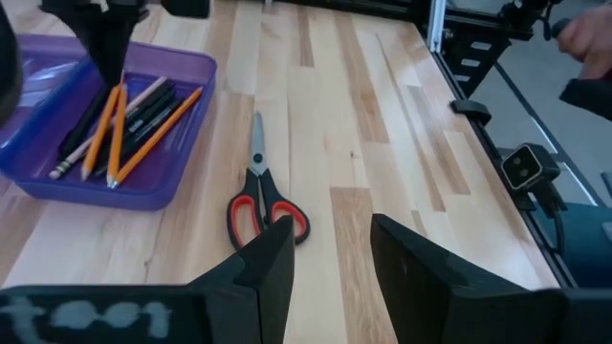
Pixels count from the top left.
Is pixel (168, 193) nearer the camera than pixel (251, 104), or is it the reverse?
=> pixel (168, 193)
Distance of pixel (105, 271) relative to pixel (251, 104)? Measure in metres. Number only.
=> 0.248
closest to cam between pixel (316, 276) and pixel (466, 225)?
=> pixel (316, 276)
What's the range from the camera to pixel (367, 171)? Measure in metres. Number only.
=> 0.367
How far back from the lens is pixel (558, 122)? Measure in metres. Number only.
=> 2.133
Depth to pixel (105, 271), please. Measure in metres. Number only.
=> 0.247
